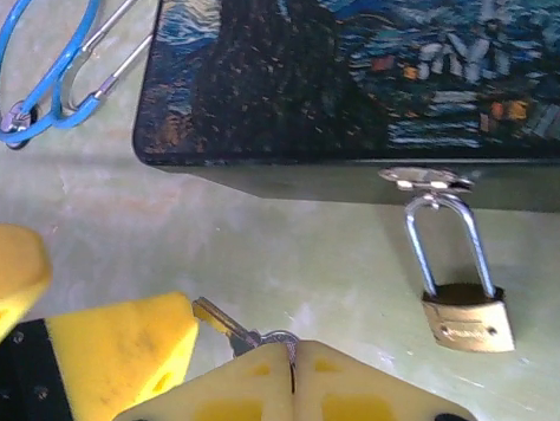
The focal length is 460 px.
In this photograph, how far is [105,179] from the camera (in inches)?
13.24

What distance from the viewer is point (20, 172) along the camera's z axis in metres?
0.402

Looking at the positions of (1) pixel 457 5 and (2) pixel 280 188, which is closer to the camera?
(1) pixel 457 5

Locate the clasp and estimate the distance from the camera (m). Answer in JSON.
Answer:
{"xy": [428, 180], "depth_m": 0.136}

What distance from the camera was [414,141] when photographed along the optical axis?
0.129 metres

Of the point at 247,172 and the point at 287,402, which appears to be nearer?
the point at 287,402

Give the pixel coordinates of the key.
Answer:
(219, 318)

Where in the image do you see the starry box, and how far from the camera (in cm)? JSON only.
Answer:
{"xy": [398, 33], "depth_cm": 13.6}

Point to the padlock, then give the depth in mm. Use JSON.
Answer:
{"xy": [467, 316], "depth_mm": 172}

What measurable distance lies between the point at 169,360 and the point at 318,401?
4.18 inches

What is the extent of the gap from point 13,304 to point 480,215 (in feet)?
0.574

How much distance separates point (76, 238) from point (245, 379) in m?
0.304

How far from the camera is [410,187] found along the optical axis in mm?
142

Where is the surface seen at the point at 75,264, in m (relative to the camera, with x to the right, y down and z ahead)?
(-0.150, 0.039, 0.339)

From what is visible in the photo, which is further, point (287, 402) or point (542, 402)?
point (542, 402)

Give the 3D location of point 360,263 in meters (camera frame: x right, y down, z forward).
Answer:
(0.039, 0.025, 0.222)

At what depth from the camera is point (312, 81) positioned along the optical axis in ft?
0.494

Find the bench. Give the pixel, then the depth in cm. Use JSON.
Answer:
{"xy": [293, 245], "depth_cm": 24.3}

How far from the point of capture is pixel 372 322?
215mm

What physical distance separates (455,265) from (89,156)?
277 millimetres

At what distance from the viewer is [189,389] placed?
0.074 metres

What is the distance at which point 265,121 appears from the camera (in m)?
0.159
